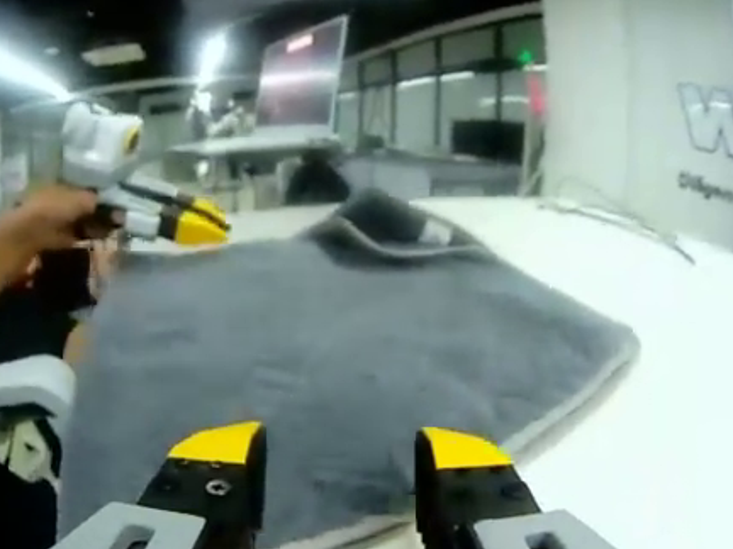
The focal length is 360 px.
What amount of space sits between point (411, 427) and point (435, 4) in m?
4.697

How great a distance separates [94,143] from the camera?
9.58 inches

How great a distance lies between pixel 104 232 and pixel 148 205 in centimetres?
7.9

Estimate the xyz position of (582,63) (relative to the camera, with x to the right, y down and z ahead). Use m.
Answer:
(1.653, -1.530, 1.975)

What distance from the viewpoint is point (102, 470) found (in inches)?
4.14

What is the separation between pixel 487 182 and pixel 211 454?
8.789 ft

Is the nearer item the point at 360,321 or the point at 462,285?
the point at 360,321

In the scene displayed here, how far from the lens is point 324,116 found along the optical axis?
62.5 centimetres

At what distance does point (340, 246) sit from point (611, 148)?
8.520ft

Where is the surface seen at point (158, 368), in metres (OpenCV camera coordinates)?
(-0.118, 0.055, 0.177)

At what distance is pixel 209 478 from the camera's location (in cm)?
6.8

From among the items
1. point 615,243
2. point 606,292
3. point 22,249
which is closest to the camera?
point 22,249

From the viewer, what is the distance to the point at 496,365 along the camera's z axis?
7.76 inches

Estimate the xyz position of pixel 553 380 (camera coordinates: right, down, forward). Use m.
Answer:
(0.109, 0.061, 0.182)

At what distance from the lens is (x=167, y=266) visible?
0.314m

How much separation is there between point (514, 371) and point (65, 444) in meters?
0.240

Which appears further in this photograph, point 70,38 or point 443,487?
point 70,38

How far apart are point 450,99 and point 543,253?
405.8 cm

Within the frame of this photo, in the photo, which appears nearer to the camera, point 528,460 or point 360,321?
point 528,460

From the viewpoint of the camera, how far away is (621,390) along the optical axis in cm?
18.0

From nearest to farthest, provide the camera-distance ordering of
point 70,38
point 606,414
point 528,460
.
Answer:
point 528,460, point 606,414, point 70,38

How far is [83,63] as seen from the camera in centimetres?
297.2

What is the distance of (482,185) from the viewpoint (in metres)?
2.477
